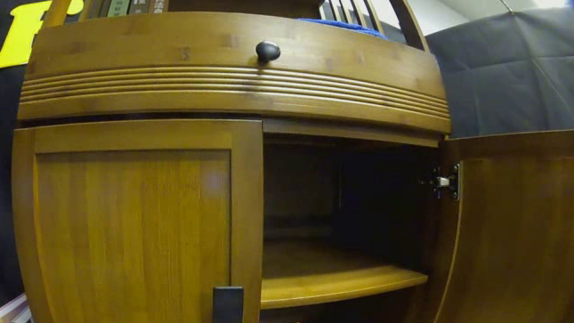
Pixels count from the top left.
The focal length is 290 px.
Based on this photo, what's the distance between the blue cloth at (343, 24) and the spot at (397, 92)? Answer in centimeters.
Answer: 18.8 cm
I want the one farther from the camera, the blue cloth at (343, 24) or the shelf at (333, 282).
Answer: the blue cloth
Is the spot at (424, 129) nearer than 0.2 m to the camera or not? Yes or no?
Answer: no
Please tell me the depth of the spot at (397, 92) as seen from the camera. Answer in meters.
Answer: 0.350 m
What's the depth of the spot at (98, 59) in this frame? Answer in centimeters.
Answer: 24.8 cm
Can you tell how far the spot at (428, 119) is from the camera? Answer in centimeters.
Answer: 35.7 cm
